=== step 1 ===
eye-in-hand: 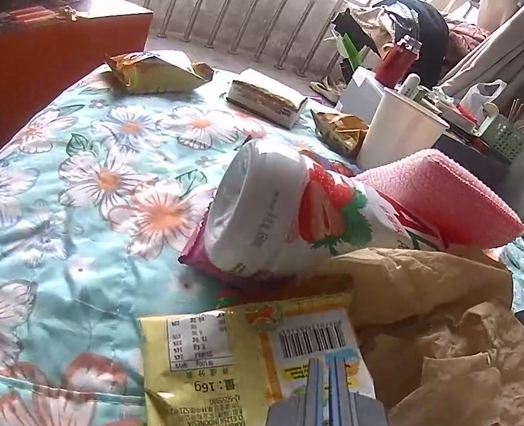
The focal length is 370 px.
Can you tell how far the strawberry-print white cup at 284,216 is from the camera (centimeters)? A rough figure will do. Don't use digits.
fifteen centimetres
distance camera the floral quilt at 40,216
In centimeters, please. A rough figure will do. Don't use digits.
nineteen centimetres
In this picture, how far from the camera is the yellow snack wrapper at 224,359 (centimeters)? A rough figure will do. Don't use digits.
thirteen centimetres
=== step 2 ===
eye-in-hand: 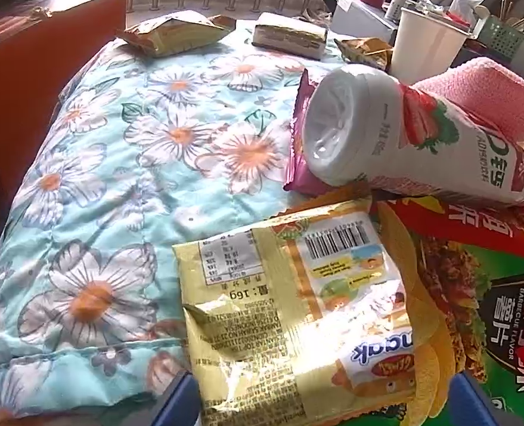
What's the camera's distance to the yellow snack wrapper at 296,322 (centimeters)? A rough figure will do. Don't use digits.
thirteen centimetres
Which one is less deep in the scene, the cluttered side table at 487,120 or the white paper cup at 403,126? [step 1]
the white paper cup
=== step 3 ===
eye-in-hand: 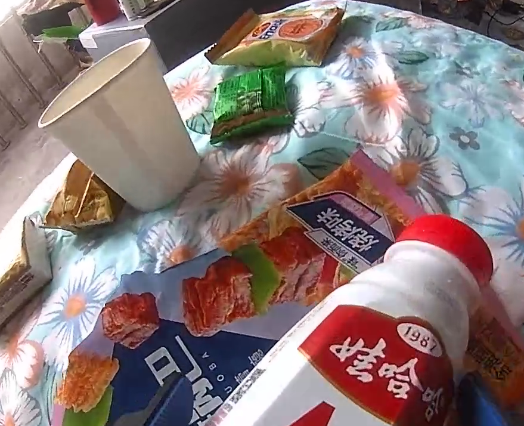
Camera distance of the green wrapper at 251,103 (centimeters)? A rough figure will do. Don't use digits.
twenty-two centimetres
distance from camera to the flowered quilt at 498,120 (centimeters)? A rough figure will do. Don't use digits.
eighteen centimetres
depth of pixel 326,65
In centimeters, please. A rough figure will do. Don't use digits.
twenty-four centimetres
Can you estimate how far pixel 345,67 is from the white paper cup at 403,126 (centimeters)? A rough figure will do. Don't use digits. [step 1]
one hundred thirty centimetres
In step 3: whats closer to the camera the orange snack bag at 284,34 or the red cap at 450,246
the red cap
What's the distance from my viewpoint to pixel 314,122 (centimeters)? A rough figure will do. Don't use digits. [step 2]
twenty centimetres
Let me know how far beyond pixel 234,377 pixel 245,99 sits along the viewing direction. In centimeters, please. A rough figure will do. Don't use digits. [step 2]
fifteen centimetres
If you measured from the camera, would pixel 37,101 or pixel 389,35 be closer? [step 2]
pixel 37,101
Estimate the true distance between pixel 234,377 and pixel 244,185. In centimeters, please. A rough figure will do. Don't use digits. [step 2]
twelve centimetres
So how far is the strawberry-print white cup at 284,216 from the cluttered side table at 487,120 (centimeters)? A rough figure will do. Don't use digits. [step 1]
one hundred twenty-six centimetres
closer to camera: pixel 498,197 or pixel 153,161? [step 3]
pixel 498,197
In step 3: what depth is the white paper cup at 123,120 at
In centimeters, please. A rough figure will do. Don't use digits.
seventeen centimetres
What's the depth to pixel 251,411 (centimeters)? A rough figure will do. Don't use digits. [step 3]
seven centimetres
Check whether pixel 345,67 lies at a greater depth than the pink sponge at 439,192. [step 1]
yes
